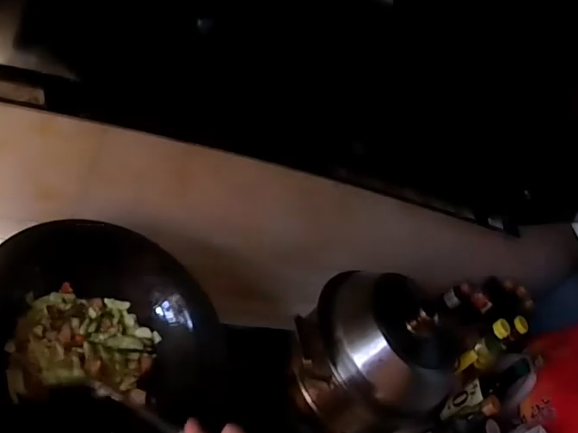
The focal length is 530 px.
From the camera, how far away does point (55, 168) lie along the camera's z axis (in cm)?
62.8

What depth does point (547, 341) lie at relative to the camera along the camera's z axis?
3.047 feet

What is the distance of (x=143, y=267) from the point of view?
0.622 meters

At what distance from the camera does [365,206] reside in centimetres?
94.9

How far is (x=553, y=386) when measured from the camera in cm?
81.1

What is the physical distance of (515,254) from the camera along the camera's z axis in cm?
104.5

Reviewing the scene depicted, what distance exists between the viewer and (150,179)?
696 millimetres

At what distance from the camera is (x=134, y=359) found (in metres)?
0.648
